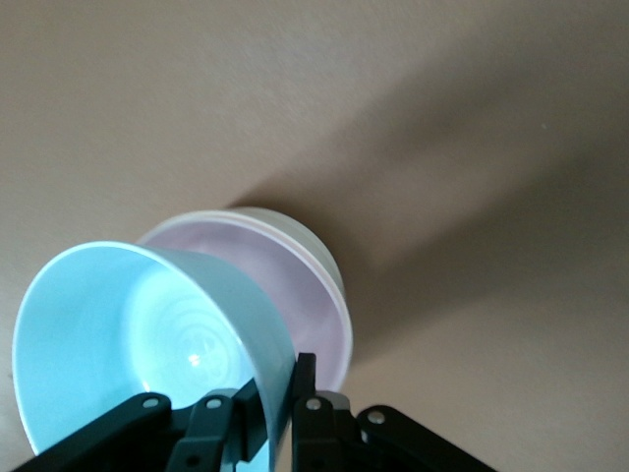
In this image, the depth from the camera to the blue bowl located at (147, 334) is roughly eighteen centimetres.
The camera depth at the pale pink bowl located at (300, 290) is twenty-one centimetres.
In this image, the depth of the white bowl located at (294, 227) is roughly nineteen centimetres.
